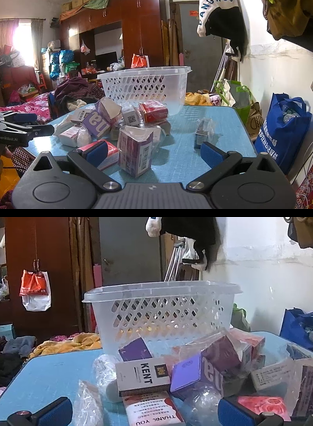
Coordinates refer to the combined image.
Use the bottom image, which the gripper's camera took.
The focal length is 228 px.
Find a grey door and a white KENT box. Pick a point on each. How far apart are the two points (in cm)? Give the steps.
Grey door: at (129, 237), depth ≈ 257.9 cm
White KENT box: at (141, 375), depth ≈ 24.5 cm
Difference across the image ≈ 139.6 cm
Depth difference = 257.9 - 24.5 = 233.4 cm
Total distance = sqrt(difference across the image^2 + depth difference^2) = sqrt(139.6^2 + 233.4^2) = 272.0 cm
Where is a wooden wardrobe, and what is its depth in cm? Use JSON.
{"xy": [22, 237], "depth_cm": 203.4}
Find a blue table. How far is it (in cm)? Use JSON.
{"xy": [46, 375], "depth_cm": 37.7}
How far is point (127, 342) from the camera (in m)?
0.391
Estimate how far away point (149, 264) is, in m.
2.750
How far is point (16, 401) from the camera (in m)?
0.292
